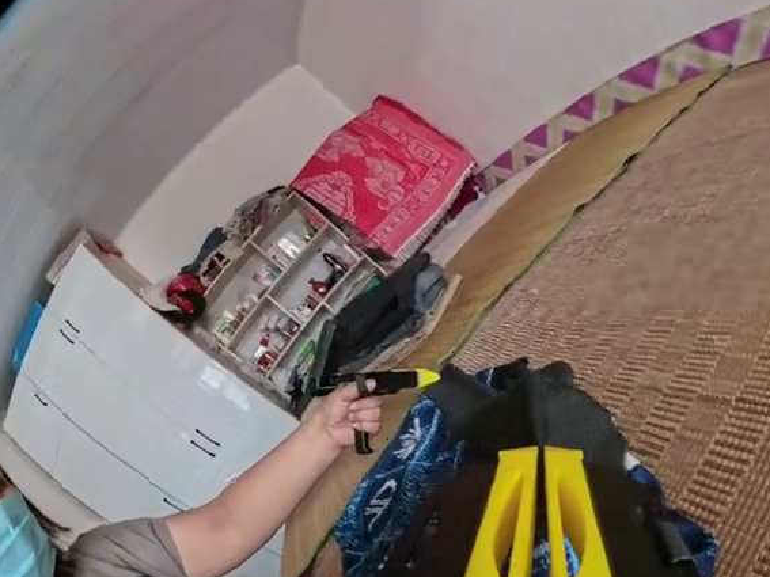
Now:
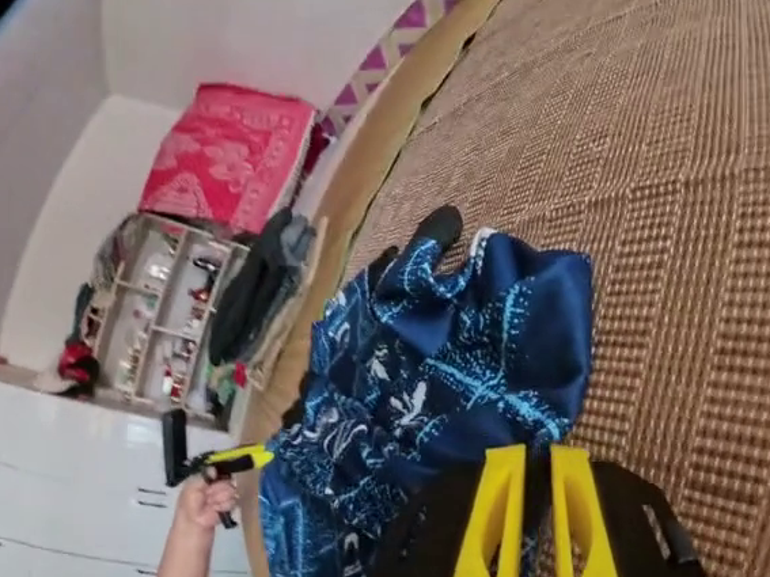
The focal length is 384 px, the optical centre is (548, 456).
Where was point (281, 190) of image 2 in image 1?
[422, 225]
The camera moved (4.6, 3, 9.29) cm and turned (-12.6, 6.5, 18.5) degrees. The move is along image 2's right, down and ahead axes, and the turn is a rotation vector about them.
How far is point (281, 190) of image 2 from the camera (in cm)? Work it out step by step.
Match in image 1: (422, 225)
Lens distortion: too large to triangulate
Depth by eye ≈ 241.4 cm
